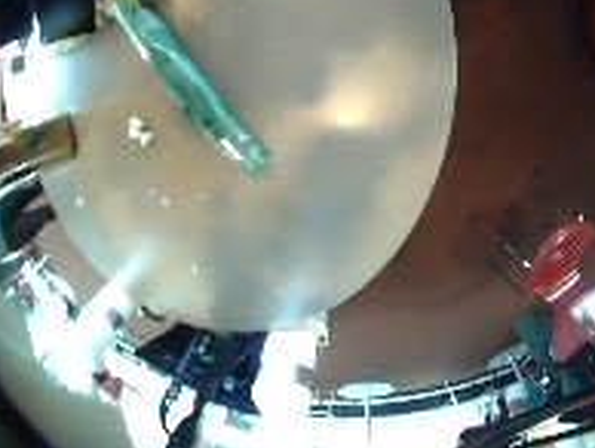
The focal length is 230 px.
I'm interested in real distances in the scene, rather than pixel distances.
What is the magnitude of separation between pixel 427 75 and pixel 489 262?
155.4 centimetres

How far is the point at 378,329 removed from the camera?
1694 millimetres

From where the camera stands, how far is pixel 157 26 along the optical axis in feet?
0.562

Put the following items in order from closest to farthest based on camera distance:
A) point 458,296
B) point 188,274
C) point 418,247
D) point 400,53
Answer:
1. point 400,53
2. point 188,274
3. point 418,247
4. point 458,296

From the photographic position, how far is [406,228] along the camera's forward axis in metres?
0.271

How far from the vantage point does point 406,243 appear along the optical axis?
120.3 centimetres

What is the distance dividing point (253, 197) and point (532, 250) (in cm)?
182.4

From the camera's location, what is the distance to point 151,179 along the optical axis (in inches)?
12.08

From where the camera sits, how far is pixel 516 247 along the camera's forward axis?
1.119 metres

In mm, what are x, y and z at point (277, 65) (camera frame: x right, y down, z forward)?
(-25, -153, 193)

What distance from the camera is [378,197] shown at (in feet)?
0.832

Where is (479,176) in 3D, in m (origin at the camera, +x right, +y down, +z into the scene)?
(0.896, -0.172, 0.913)

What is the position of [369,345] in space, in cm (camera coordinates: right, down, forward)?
(53.6, 102.9, 184.0)

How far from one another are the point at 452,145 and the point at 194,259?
3.488ft

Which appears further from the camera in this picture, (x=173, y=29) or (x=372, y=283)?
(x=372, y=283)

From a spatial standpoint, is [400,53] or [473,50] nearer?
[400,53]

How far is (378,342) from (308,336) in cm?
164.7

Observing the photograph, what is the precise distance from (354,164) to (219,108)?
0.154 meters

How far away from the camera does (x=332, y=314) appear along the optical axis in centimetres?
164.1

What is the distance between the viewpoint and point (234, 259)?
34.9 cm

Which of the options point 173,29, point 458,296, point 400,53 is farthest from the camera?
point 458,296

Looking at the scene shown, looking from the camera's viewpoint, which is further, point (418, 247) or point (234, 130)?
point (418, 247)

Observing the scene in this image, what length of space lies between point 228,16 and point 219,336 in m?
0.635
